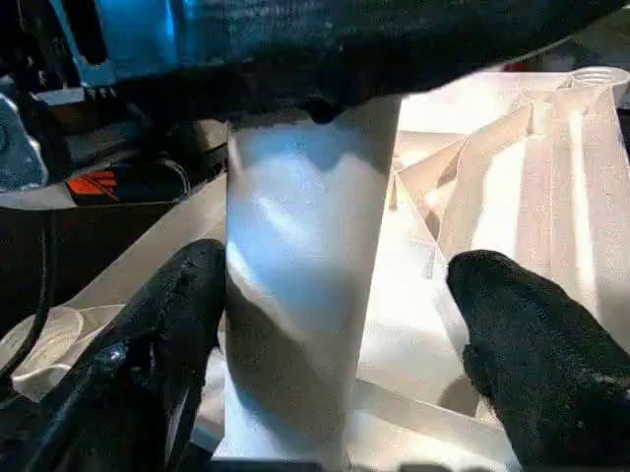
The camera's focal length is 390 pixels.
Give the depth of pixel <309, 171> relative to the camera. -> 0.081 m
Could you check if pixel <299, 199> is closer to the camera than 0.03 m? -> no
Could you tell me how far apart pixel <309, 171> and pixel <299, 199> really are? -> 0.006 m
